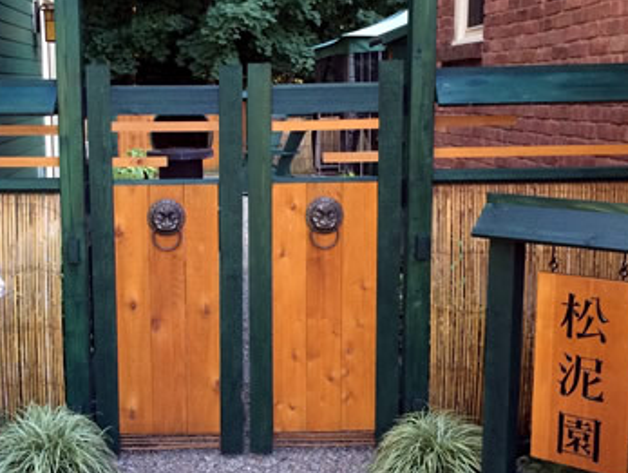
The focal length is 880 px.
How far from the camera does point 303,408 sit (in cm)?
473

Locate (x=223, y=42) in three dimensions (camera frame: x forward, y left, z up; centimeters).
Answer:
(1790, 185, 396)

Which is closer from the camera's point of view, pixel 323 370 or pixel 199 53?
pixel 323 370

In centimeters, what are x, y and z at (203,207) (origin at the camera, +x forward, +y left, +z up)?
(450, 57, 15)

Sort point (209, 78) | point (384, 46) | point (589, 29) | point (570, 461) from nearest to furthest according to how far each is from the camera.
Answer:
point (570, 461), point (589, 29), point (384, 46), point (209, 78)

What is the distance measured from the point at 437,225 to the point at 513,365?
934 millimetres

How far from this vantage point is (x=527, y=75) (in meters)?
4.43

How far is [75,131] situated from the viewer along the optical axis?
170 inches

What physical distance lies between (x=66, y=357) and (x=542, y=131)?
12.2 feet

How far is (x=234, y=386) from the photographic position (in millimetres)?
4607

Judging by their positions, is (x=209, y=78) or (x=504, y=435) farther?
(x=209, y=78)

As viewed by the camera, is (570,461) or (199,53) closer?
(570,461)

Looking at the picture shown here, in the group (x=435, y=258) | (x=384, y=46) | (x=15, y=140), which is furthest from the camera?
(x=384, y=46)

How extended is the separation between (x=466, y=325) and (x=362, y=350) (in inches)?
21.8

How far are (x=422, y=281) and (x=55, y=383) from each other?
1.99 metres

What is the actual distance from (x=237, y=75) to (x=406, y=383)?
1829mm

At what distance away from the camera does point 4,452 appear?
402cm

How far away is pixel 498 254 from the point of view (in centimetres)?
393

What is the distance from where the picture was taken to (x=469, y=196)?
4.62 meters

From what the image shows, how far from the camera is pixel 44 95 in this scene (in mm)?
4263

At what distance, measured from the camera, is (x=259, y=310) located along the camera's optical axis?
4557 mm

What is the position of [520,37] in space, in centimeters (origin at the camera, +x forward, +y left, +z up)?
(661, -149, 145)

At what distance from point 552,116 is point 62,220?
3.49 meters
